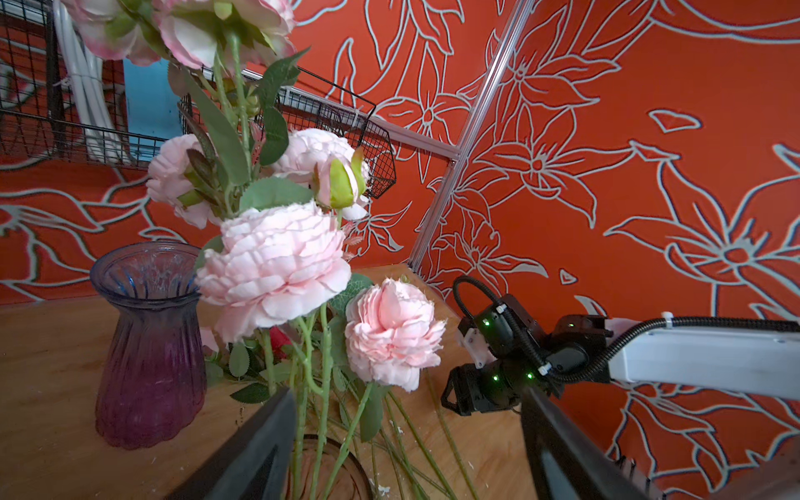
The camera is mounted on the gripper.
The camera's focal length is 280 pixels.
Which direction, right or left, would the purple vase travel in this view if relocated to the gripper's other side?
right
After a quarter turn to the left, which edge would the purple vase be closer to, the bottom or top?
bottom
